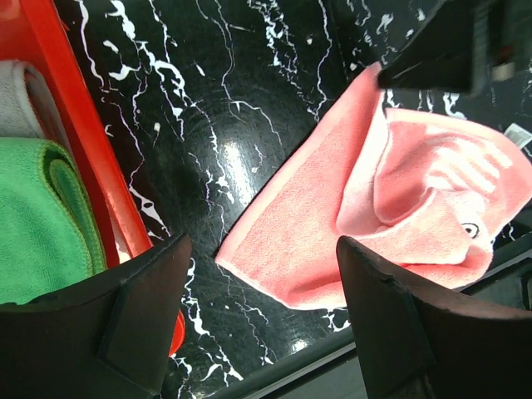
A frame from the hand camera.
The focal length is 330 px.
How far away is the pink towel @ x=424, y=186 from the hand's fingertips? In centimetres, please. Tell me briefly. -> Approximately 22.9 cm.
How far forward is the white label @ x=516, y=133, measured from the fingertips along where the gripper points? In centimetres, please. Tell me briefly. -> About 22.5 cm, forward only.
Relative to the gripper, is the green towel @ x=51, y=244 on the left? (yes/no) -> yes
if the hand moves 1 cm straight ahead, does it still fall short of the green towel @ x=51, y=244
(yes/no) -> yes
lateral offset of the white label @ x=516, y=133 from the gripper fingers? In centimetres, please. Tell me briefly. -> 29.2 cm to the right, more or less.
